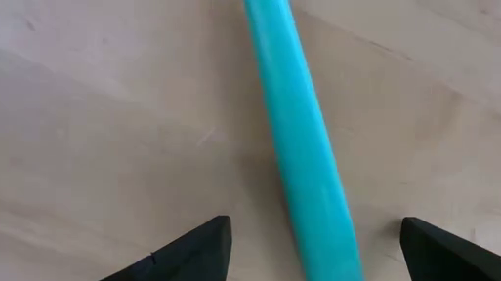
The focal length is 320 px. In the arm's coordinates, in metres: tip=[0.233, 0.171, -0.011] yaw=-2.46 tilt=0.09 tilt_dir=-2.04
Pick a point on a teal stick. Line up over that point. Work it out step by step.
Teal stick: pixel (307, 186)
Going straight down, the gripper lands at: (321, 233)
Offset right in the image ≈ -0.006 m
Offset up in the image ≈ 0.021 m
Image right, in the arm's axes = (cos(yaw), sin(yaw)) = (cos(-2.46), sin(-2.46)) = (-0.777, -0.630)
Image up, in the arm's axes = (-sin(yaw), cos(yaw)) = (0.630, -0.777)
Move = offset right × image right + offset up × image up = -0.006 × (-0.777, -0.630) + 0.021 × (0.630, -0.777) = (0.018, -0.013) m
Target = tip + move = (0.233, 0.171) + (0.018, -0.013) = (0.251, 0.158) m
Length of the move = √(0.018² + (-0.013)²) = 0.022 m
Lined up before moving (within 0.02 m)? 0.022 ≥ 0.02, so no
